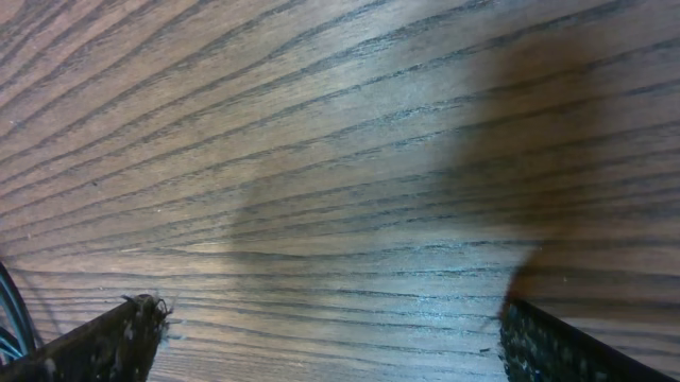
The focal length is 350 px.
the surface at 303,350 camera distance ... 0.13 meters
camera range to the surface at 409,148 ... 0.09 meters
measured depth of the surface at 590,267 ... 0.09 meters
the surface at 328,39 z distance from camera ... 0.09 meters
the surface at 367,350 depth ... 0.12 meters
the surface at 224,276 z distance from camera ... 0.13 meters
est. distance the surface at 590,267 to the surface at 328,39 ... 0.09 meters
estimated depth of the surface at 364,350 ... 0.12 meters
